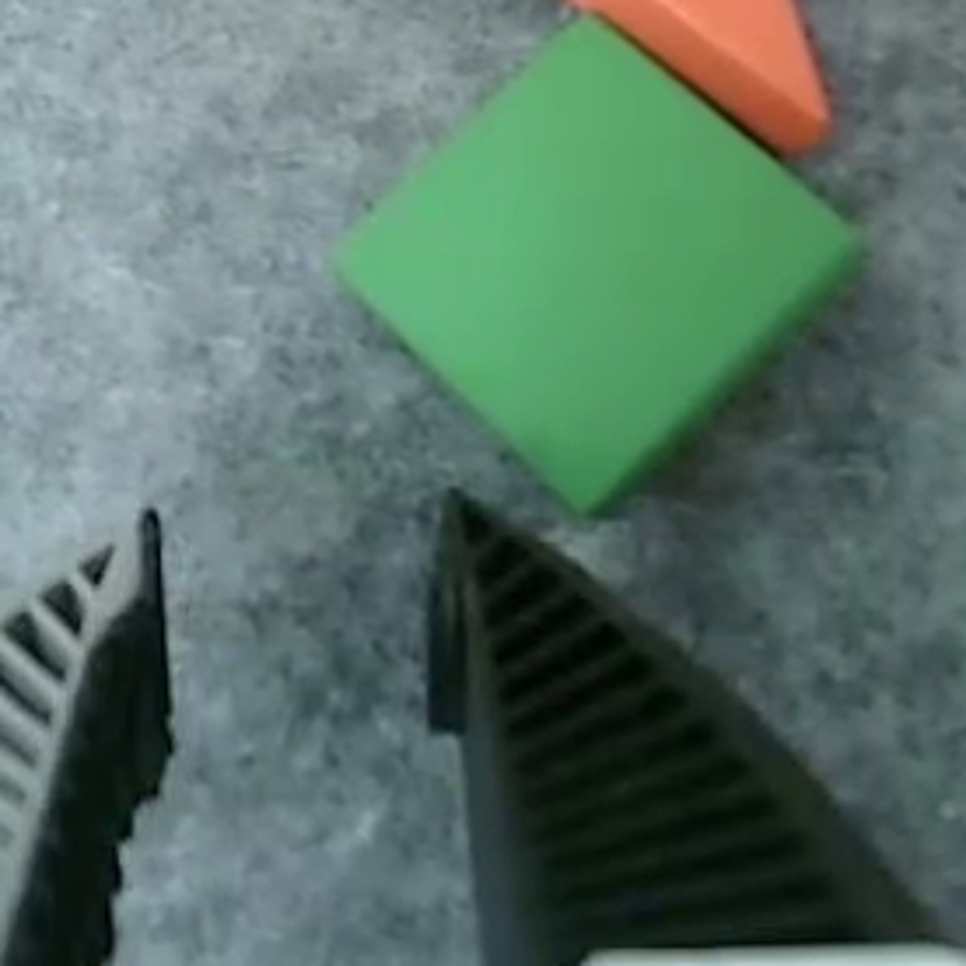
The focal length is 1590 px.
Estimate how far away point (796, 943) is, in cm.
8.5
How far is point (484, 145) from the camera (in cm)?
14.2
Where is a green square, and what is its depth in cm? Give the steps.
Location: (603, 260)
Opposite edges: (456, 397), (731, 122)
Apparent size = sqrt((731 - 456)**2 + (397 - 122)**2) = 389 px
True size ~ 3.4 cm
Depth = focal length * true size / apparent size = 1590 * 3.4 / 389 = 13.9 cm
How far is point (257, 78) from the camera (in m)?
0.160
